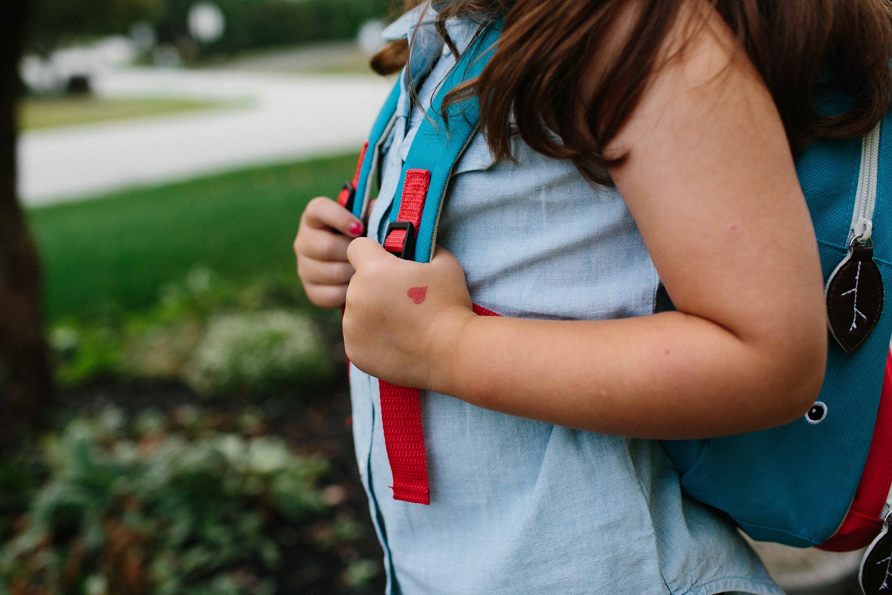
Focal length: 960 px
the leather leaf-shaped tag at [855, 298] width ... 29 mm.
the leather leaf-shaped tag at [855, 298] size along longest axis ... 52 mm.
